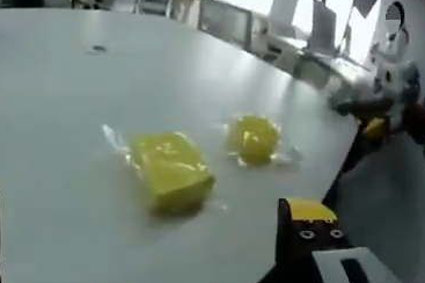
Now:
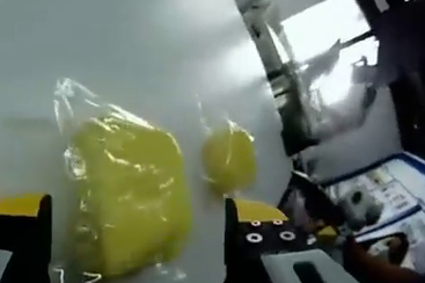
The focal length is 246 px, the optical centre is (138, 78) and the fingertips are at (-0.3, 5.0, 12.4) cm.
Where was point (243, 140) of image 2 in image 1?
[256, 120]
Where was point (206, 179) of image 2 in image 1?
[231, 153]
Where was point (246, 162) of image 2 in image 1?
[265, 132]
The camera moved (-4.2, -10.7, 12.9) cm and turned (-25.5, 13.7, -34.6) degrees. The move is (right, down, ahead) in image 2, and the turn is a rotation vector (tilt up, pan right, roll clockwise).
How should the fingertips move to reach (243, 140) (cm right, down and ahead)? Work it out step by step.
In image 1: (256, 120)
Lens distortion: large, but it has little effect on this depth
With the camera's turn undone = (256, 120) rotated by (25.5, -13.7, 34.6) degrees = (182, 54)
Parallax in y = 54 − 140 = -86 px
Pixels from centre = 54 − 78 = -24 px
Depth = (focal length × move down − pixels from centre × move ahead) / parallax = (246 × (-10.7) − (-24) × 12.9) / (-86) = (-2632.2 − (-309.6)) / (-86) = -2322.6 / (-86) = 27.0 cm
Right of the camera ≈ 12.7 cm
Down from the camera ≈ 7.6 cm
From the fingertips = (right, down, depth) − fingertips = (12.7, 7.6, 27.0) − (-0.3, 5.0, 12.4) = (13.0, 2.6, 14.6) cm
Between the fingers? no
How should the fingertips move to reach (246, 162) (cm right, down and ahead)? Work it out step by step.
In image 1: (265, 132)
Lens distortion: large, but it has little effect on this depth
With the camera's turn undone = (265, 132) rotated by (25.5, -13.7, 34.6) degrees = (180, 66)
Parallax in y = 66 − 162 = -96 px
Pixels from centre = 66 − 78 = -12 px
Depth = (focal length × move down − pixels from centre × move ahead) / parallax = (246 × (-10.7) − (-12) × 12.9) / (-96) = (-2632.2 − (-154.8)) / (-96) = -2477.4 / (-96) = 25.8 cm
Right of the camera ≈ 12.8 cm
Down from the camera ≈ 10.0 cm
From the fingertips = (right, down, depth) − fingertips = (12.8, 10.0, 25.8) − (-0.3, 5.0, 12.4) = (13.1, 5.0, 13.4) cm
Between the fingers? no
